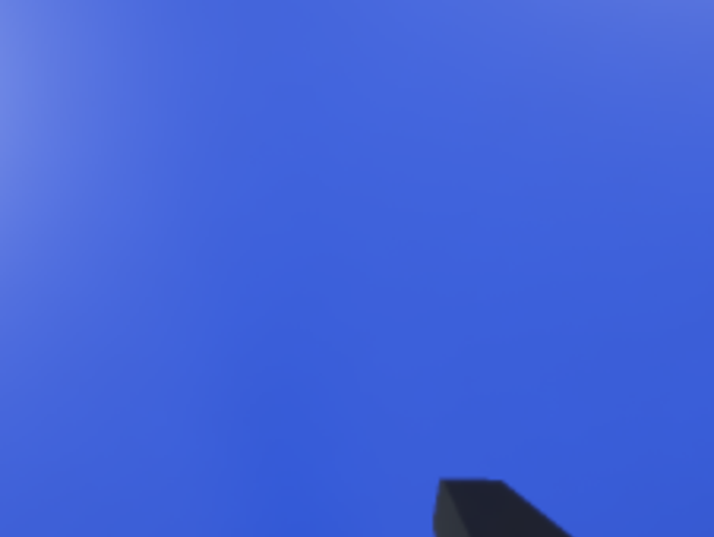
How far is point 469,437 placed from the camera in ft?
1.16

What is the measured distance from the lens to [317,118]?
287 mm

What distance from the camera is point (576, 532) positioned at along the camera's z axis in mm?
382

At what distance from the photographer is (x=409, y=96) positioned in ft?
0.95

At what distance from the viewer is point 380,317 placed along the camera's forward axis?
1.064ft

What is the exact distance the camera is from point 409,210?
12.07 inches

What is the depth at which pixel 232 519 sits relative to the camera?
358 millimetres
